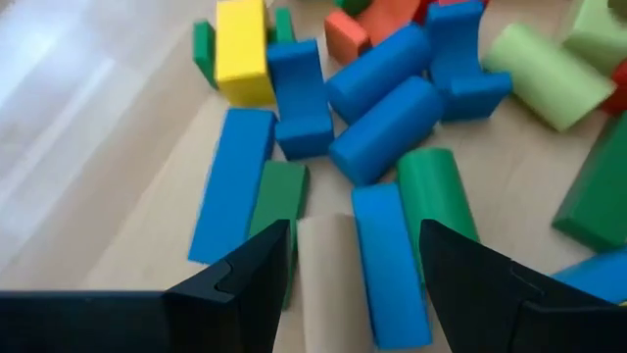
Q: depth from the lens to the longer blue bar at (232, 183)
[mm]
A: 172 mm
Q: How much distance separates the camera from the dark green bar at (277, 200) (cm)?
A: 16.6 cm
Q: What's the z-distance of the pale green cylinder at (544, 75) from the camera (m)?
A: 0.161 m
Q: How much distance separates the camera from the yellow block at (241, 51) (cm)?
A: 18.1 cm
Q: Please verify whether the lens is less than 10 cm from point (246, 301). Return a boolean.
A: true
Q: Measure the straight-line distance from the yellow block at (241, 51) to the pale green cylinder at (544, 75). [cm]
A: 16.3 cm
